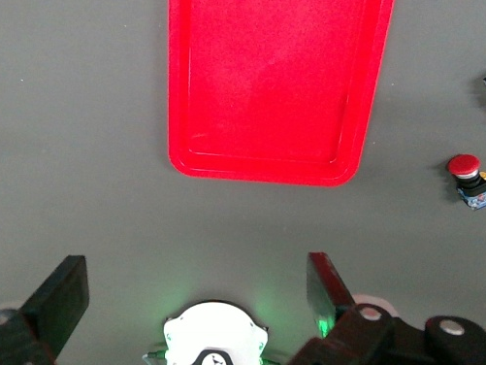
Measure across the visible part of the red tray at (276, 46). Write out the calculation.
Physical span ≈ 26.6 cm
Edges: (168, 42), (382, 55)
Apparent span = √((382 − 168)² + (55 − 42)²) = 214 px
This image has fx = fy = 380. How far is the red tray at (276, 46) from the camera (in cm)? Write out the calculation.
Depth = focal length × physical span / apparent span = 380 × 26.6 / 214 = 47.2 cm
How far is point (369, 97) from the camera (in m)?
0.485
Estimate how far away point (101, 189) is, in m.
0.581
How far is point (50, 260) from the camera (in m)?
0.640
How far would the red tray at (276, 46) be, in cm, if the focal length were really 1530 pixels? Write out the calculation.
Depth = focal length × physical span / apparent span = 1530 × 26.6 / 214 = 190.2 cm
